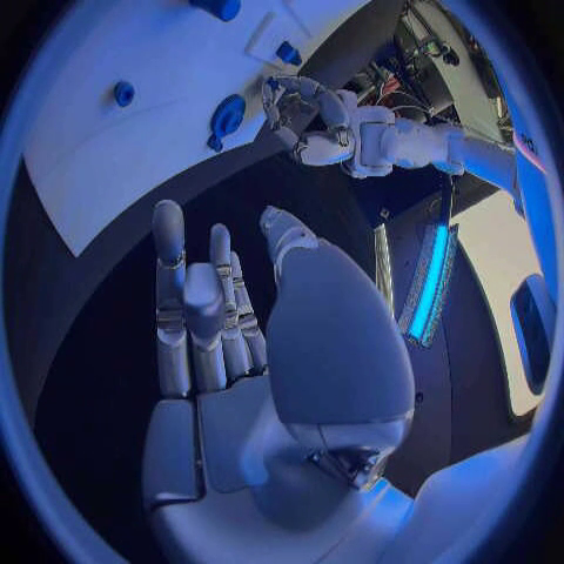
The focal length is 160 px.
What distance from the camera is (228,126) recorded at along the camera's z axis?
0.618 feet

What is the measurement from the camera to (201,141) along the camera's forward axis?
18.9cm

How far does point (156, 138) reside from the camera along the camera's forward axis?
0.381 feet

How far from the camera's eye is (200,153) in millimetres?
209

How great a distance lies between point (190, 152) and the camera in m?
0.19

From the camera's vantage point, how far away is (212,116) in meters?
0.16

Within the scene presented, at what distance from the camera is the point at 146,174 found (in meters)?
0.14

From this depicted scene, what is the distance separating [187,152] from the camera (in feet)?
0.59
